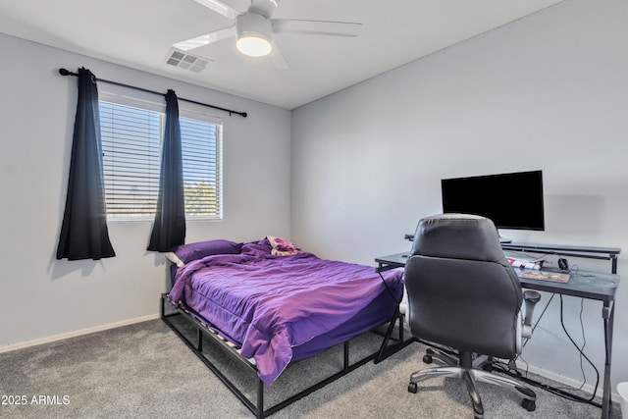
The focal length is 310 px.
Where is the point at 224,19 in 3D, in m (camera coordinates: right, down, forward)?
(-0.67, -1.43, 2.33)

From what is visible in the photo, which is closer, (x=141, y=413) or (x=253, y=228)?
(x=141, y=413)

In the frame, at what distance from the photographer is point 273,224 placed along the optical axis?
169 inches

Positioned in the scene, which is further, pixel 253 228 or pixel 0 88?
pixel 253 228

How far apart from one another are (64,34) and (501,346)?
12.6 ft

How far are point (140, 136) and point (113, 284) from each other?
4.98ft

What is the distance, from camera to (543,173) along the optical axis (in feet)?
7.32

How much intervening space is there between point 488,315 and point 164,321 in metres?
2.99

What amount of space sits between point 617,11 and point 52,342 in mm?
4876

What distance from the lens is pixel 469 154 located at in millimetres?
2637

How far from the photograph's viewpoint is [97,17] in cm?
230

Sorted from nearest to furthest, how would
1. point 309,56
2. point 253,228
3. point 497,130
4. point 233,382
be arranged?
point 233,382 → point 497,130 → point 309,56 → point 253,228

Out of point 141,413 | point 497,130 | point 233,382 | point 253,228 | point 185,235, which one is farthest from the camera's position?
point 253,228

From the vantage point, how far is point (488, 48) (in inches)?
98.4

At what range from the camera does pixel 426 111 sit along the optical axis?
9.59ft

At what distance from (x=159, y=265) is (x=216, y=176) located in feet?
3.96

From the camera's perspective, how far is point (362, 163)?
3494 mm

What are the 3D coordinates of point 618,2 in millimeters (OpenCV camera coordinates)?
(1904, -1294, 1938)

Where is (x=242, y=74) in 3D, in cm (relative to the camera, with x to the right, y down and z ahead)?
(-75, -143, 328)

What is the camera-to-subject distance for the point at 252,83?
11.6 feet

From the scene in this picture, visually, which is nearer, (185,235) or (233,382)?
(233,382)

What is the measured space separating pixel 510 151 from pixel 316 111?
2393 millimetres

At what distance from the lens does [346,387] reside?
6.66 feet
